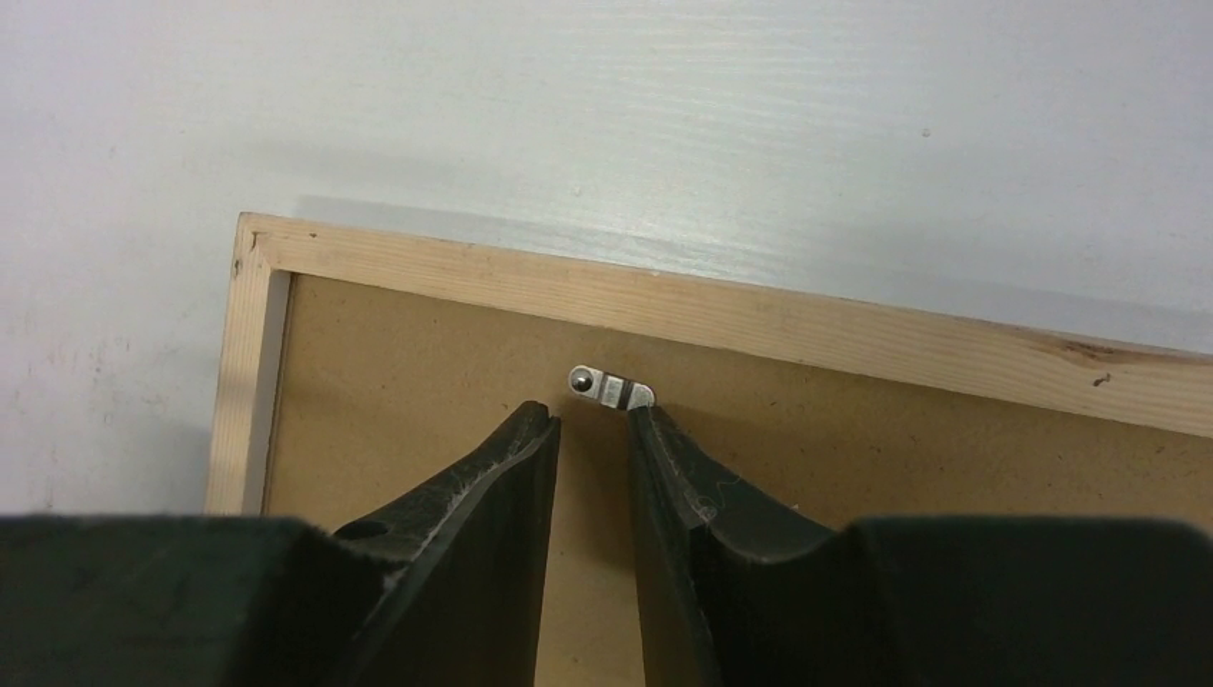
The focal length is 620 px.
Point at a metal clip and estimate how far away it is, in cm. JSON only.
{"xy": [617, 392], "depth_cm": 15.0}
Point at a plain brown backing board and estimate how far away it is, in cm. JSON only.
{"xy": [411, 368], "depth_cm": 17.0}
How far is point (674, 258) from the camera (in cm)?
15.5
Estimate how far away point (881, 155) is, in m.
0.141
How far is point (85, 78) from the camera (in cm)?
21.9
